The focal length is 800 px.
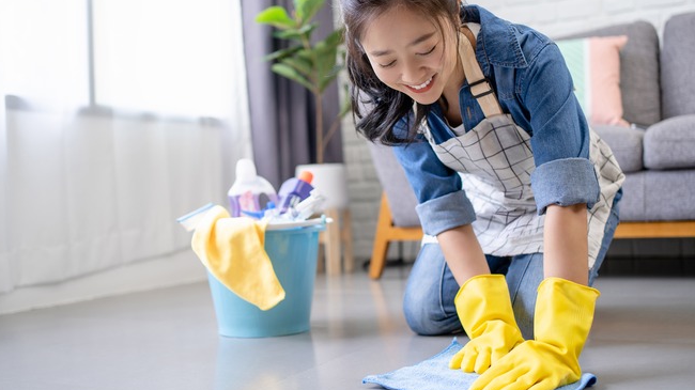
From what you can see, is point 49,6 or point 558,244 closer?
point 558,244

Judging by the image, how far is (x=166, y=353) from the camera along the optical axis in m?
1.52

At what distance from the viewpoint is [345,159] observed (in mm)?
3629

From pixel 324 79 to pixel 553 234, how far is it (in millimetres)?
2010

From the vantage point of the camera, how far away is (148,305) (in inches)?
89.4

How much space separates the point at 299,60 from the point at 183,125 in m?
0.50

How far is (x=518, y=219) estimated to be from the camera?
1.63 m

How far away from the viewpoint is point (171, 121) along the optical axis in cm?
280

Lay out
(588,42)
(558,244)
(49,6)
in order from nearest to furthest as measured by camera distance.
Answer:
(558,244) < (49,6) < (588,42)

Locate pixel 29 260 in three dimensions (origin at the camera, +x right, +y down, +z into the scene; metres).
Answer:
(-0.90, 0.18, 2.25)

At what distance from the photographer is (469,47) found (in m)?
1.27

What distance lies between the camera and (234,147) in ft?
10.1

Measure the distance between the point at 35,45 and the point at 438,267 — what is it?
138cm

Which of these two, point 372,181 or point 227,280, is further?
point 372,181

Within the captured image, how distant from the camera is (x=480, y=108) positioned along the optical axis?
4.36ft

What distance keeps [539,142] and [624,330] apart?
53 cm

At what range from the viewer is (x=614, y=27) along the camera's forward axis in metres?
2.95

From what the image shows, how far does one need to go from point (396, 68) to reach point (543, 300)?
39cm

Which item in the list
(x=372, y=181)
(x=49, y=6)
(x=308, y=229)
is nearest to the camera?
(x=308, y=229)

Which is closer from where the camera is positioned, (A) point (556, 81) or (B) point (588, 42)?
(A) point (556, 81)

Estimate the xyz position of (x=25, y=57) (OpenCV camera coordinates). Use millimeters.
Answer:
(-905, -387, 2255)

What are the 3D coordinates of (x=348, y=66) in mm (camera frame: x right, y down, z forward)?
(1, -203, 1268)

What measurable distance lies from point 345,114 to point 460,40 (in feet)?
6.61
